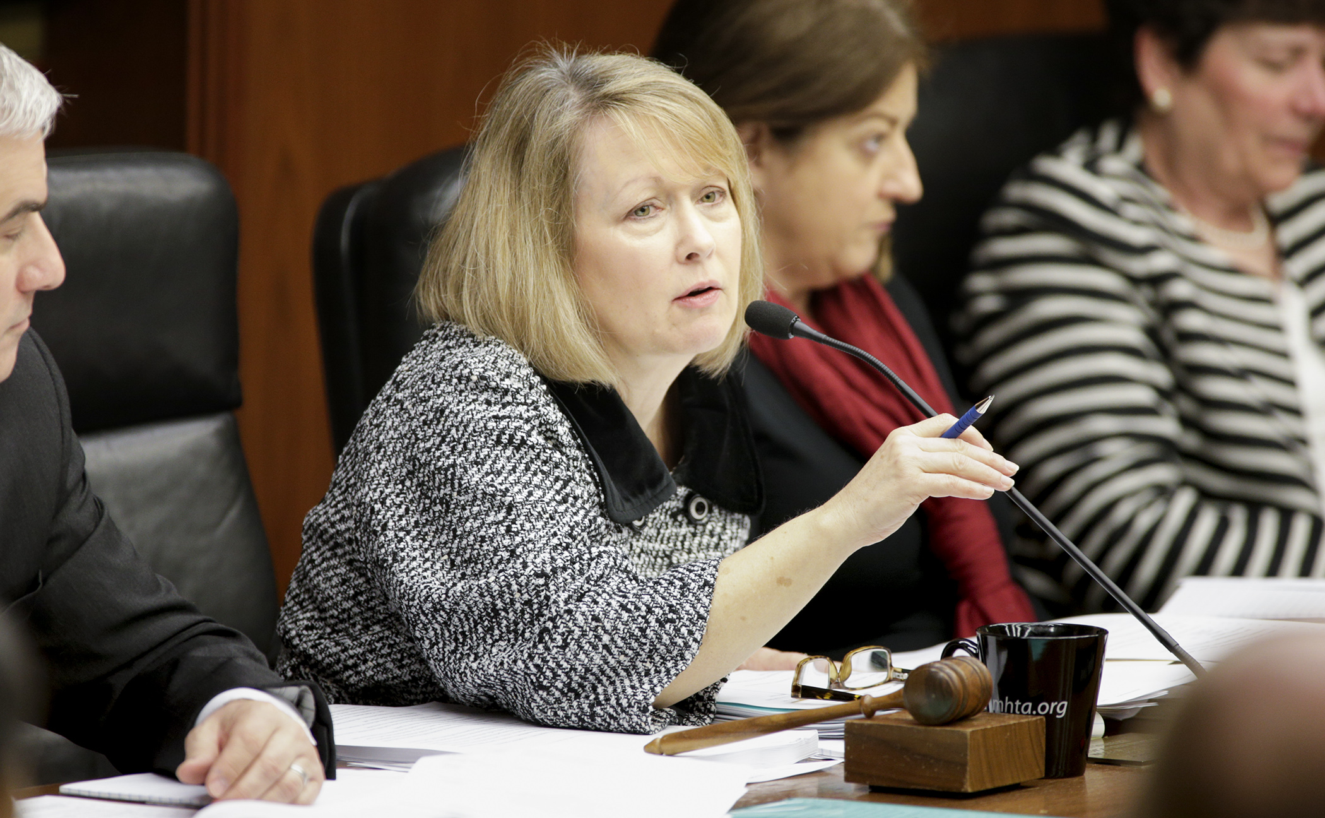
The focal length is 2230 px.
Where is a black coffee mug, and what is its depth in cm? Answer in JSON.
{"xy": [1044, 681], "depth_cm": 128.8}
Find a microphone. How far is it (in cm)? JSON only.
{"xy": [800, 329], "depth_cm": 154.9}
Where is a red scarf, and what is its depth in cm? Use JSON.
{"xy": [885, 411], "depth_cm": 219.8}
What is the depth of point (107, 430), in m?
1.86
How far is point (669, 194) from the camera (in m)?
1.66
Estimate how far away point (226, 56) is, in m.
2.61
